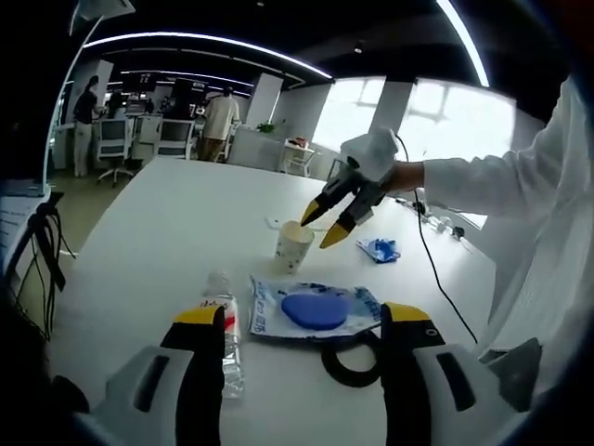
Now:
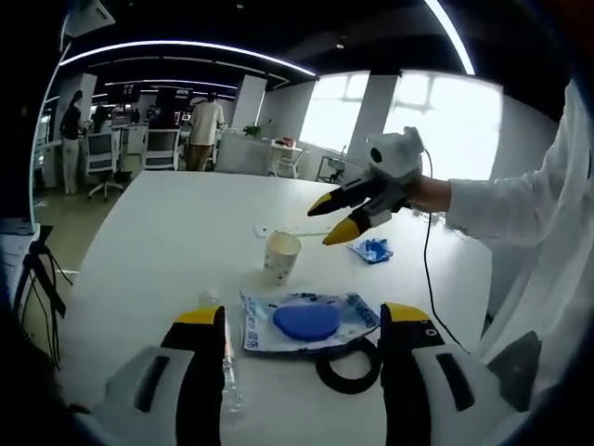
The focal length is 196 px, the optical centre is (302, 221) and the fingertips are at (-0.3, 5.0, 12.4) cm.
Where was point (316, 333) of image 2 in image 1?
[324, 322]
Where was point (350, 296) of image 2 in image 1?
[358, 290]
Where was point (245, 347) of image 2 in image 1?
[252, 330]
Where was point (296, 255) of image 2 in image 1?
[309, 244]
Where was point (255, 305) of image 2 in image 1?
[265, 290]
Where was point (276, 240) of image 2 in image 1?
[289, 229]
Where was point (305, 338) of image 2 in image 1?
[313, 327]
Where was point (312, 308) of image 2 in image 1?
[320, 298]
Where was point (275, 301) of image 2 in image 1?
[284, 288]
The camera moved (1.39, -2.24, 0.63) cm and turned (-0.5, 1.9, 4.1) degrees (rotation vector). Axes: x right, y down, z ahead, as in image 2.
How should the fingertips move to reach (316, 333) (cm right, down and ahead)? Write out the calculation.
Match in image 1: (324, 322)
Lens distortion: too large to triangulate
Depth by eye ~ 25.2 cm
Right of the camera ~ 2.1 cm
Down from the camera ~ 16.3 cm
Offset = (right, down, depth) - fingertips = (2.1, 16.3, 25.2) - (-0.3, 5.0, 12.4) = (2.4, 11.3, 12.8) cm
If I closed now, would that point be between the fingertips? no
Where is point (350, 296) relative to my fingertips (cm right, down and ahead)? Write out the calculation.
Match in image 1: (358, 290)
Lens distortion: too large to triangulate
Depth by eye ~ 33.7 cm
Right of the camera ~ 8.9 cm
Down from the camera ~ 14.1 cm
Offset = (right, down, depth) - fingertips = (8.9, 14.1, 33.7) - (-0.3, 5.0, 12.4) = (9.2, 9.1, 21.3) cm
If I closed now, would that point be between the fingertips? no
